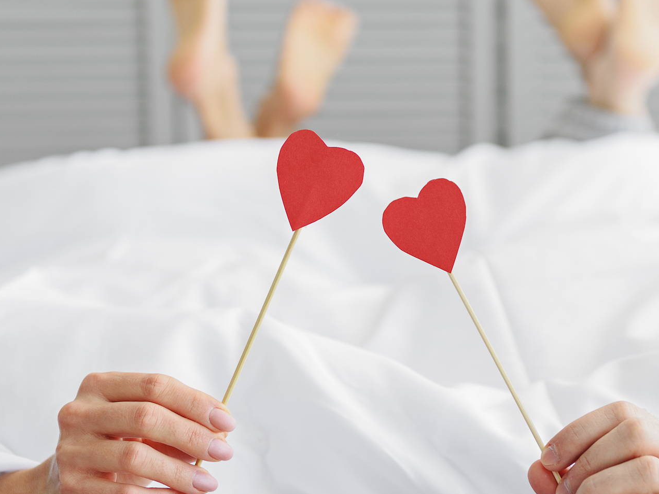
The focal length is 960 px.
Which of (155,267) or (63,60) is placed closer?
(155,267)

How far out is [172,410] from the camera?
0.58 meters

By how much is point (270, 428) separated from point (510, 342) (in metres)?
0.24

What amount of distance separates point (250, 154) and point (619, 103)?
0.84 m

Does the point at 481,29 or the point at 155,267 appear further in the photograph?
the point at 481,29

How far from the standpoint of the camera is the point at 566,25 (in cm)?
191

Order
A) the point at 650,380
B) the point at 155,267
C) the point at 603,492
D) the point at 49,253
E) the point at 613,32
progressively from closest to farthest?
the point at 603,492 → the point at 650,380 → the point at 155,267 → the point at 49,253 → the point at 613,32

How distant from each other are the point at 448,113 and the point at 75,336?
1923 millimetres

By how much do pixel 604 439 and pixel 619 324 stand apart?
12.3 inches

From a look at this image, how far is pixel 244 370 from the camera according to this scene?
2.34ft

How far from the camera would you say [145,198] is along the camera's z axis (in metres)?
1.29

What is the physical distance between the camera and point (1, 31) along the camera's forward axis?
260 cm

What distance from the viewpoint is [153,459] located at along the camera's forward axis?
1.87 ft

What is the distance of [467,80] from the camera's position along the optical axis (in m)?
2.57

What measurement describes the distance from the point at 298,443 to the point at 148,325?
170 millimetres

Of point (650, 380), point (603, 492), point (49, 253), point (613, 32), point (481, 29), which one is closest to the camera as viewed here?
point (603, 492)

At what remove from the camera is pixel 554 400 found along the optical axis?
2.26 ft

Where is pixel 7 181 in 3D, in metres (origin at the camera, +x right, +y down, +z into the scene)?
(-0.45, -0.09, 1.37)

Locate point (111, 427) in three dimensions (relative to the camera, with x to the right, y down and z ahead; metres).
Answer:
(-0.13, 0.11, 0.59)

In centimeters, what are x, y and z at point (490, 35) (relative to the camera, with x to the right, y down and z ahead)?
(43, -56, 256)

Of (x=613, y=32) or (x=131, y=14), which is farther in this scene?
(x=131, y=14)

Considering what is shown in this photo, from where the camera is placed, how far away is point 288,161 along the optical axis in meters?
0.61

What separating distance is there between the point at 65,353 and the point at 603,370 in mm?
419
